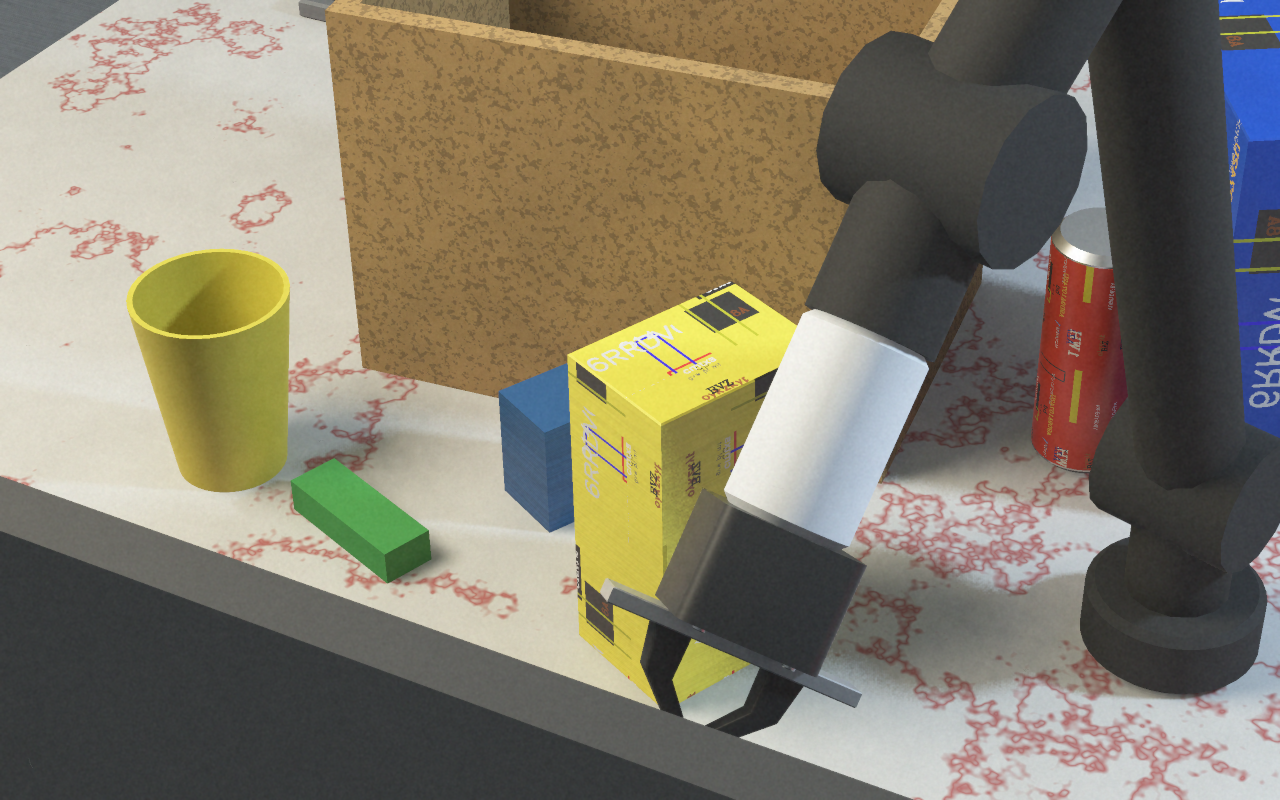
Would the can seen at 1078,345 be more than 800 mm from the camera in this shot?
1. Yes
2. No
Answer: 1
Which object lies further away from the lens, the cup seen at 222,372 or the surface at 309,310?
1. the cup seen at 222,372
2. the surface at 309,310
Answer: 2
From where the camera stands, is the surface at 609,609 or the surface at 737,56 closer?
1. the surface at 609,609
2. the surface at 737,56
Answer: 1
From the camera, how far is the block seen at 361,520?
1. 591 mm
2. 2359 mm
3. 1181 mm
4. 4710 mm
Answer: 3
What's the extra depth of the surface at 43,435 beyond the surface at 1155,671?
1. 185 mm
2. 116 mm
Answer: 1
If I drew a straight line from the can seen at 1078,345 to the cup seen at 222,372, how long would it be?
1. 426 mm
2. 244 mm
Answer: 1
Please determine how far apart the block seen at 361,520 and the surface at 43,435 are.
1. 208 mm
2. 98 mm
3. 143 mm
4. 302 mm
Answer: 1
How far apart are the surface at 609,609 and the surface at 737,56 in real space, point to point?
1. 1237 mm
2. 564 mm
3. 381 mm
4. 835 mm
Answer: 3
